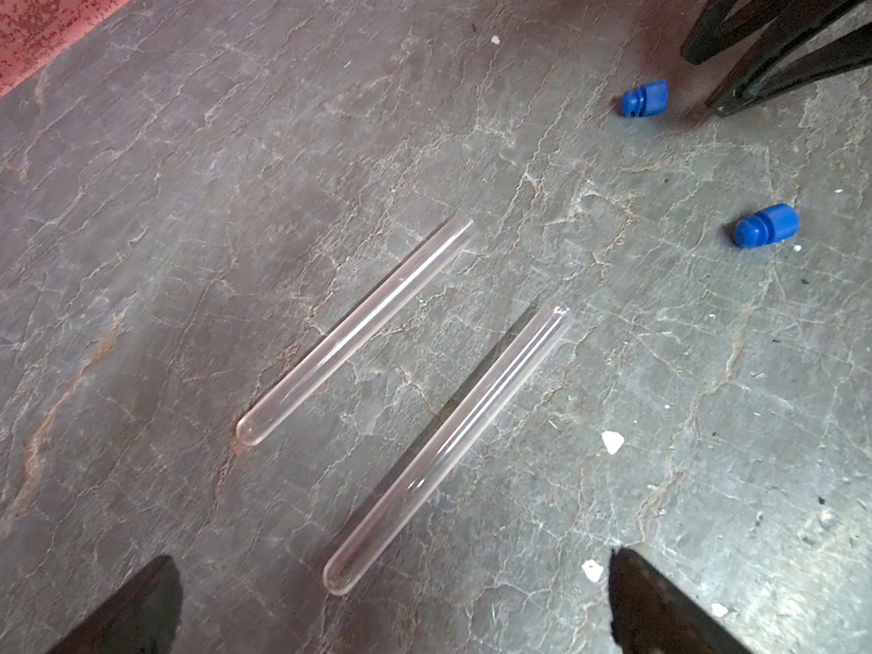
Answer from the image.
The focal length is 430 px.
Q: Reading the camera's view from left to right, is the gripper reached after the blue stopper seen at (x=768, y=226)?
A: no
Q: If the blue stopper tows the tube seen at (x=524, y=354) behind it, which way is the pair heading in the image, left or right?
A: right
